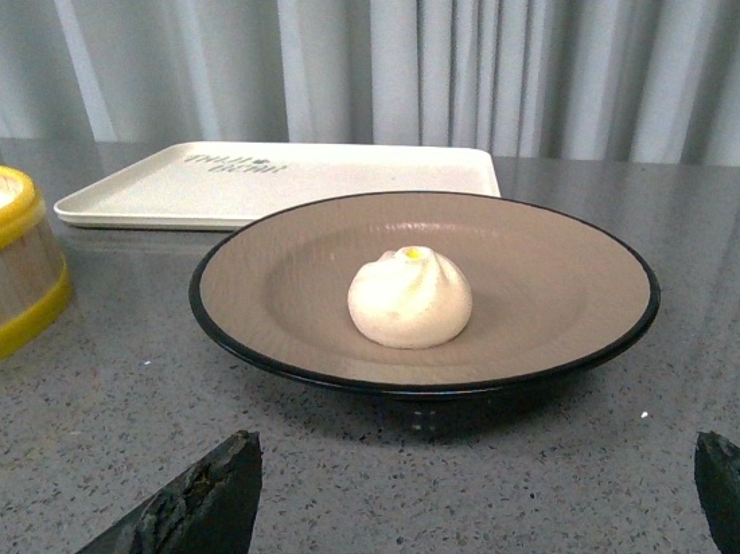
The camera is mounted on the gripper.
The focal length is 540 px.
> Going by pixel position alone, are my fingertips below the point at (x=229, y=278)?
Yes.
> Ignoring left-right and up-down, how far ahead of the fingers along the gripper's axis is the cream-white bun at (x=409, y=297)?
0.131 m.
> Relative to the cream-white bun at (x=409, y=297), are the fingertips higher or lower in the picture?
Lower.
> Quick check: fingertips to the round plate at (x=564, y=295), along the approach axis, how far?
0.174 m.
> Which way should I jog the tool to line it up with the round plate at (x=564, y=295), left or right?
Right.
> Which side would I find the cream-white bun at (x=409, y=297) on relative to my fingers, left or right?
Left.
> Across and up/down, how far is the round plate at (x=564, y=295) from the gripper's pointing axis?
Right by 0.065 m; down by 0.055 m.
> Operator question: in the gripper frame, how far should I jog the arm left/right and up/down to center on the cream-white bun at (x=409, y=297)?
Left by 0.014 m; down by 0.035 m.
